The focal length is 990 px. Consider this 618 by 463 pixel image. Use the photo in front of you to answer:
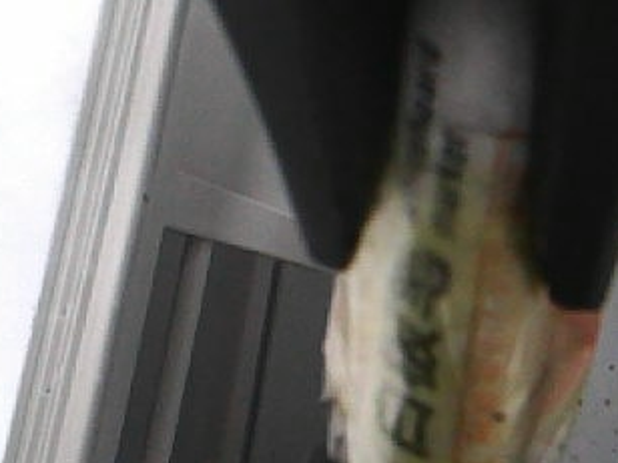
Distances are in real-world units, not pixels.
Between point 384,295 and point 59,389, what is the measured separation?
175 mm

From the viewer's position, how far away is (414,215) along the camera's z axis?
0.082 m

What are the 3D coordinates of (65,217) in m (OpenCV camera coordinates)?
(-0.058, -0.003, 0.248)

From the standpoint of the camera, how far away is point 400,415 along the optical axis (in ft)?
0.294

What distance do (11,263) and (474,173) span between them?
185mm

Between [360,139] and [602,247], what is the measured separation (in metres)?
0.021

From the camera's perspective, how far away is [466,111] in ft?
0.248

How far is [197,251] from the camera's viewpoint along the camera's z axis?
0.359 metres

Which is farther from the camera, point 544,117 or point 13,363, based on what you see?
point 13,363

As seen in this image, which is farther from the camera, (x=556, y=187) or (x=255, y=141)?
(x=255, y=141)

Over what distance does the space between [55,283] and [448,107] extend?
18.6 cm

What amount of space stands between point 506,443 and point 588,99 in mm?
39

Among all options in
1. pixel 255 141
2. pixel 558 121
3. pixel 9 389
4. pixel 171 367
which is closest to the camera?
pixel 558 121

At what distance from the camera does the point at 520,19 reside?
0.232ft

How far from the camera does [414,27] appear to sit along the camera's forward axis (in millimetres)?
76

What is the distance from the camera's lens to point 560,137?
0.069 meters

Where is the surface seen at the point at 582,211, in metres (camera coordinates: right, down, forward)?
(0.021, -0.002, 0.074)

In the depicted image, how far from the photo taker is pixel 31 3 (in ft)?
0.801

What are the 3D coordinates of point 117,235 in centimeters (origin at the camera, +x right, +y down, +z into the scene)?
(-4.6, 0.1, 25.0)

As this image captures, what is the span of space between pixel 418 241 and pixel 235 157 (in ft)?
0.990

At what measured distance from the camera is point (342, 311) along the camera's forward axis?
0.095m

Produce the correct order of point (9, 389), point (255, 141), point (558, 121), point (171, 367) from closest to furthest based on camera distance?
point (558, 121) → point (9, 389) → point (171, 367) → point (255, 141)
